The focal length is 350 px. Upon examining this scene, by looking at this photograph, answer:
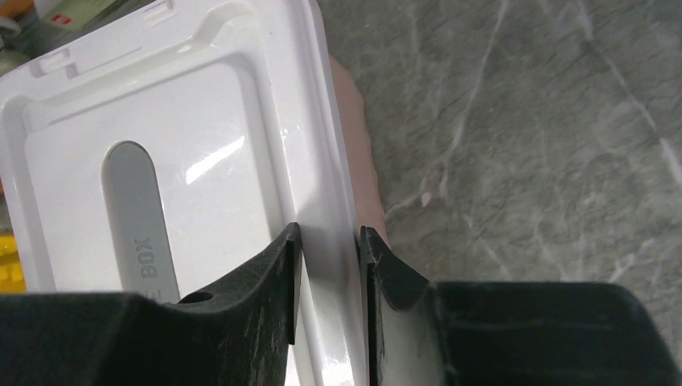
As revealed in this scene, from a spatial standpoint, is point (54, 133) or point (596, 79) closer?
point (54, 133)

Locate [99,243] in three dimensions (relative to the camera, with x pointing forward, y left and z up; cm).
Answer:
(18.3, 13.2, -2.8)

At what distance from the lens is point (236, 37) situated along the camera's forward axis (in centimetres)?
14.9

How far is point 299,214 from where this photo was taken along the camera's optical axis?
0.140 metres

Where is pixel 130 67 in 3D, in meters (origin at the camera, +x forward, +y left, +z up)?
(0.165, 0.103, 0.059)

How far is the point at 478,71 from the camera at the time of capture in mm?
254

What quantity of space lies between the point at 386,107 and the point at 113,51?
0.600ft

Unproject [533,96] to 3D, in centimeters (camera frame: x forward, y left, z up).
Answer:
(24.4, -13.1, 6.7)

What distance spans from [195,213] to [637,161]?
0.890 ft

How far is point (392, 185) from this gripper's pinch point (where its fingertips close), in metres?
0.143

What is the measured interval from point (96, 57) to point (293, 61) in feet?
0.364

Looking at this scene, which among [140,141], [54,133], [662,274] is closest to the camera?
[140,141]

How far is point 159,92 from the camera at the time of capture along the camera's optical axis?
0.163m

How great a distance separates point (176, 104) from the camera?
0.527 ft

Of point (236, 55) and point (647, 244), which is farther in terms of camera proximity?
point (647, 244)

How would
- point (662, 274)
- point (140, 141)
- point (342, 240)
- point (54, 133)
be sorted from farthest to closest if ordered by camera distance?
point (662, 274) → point (54, 133) → point (140, 141) → point (342, 240)

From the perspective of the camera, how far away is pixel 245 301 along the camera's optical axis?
7.2 cm

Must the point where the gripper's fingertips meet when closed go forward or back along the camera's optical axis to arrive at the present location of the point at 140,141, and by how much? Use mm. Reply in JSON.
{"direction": "forward", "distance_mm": 19}

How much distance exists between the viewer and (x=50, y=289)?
201 mm

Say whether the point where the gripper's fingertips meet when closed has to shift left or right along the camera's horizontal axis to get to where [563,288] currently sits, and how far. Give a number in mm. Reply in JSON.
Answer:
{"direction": "right", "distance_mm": 28}

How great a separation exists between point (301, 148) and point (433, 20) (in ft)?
0.609

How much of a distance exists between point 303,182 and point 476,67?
0.183m

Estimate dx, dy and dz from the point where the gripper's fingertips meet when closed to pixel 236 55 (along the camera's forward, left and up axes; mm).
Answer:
(1, 42, 77)

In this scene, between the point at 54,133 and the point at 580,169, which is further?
the point at 580,169

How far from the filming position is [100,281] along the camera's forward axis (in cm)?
18.5

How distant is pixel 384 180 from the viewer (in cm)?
28.6

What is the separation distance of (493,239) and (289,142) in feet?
0.622
